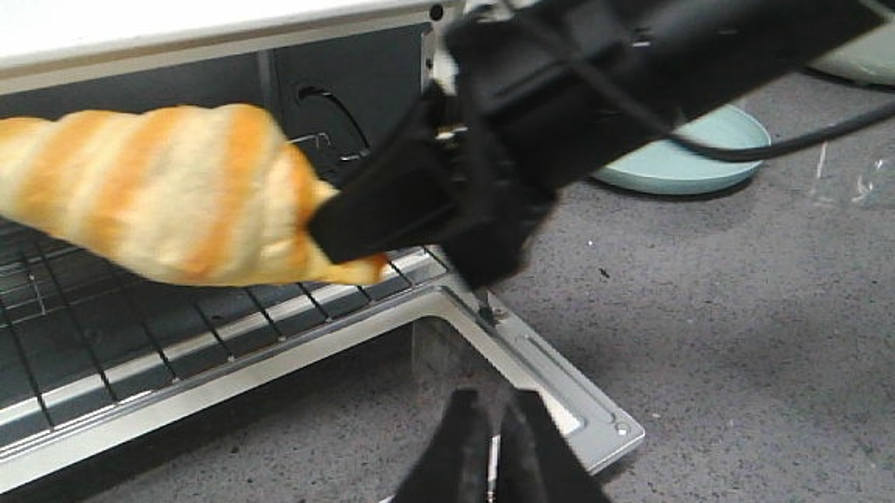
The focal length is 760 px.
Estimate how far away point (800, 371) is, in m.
0.449
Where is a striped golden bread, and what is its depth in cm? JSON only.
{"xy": [191, 196], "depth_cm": 26.5}
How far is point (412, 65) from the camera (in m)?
0.414
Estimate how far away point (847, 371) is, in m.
0.450
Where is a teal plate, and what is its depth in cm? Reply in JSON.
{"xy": [661, 166], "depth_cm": 64.5}
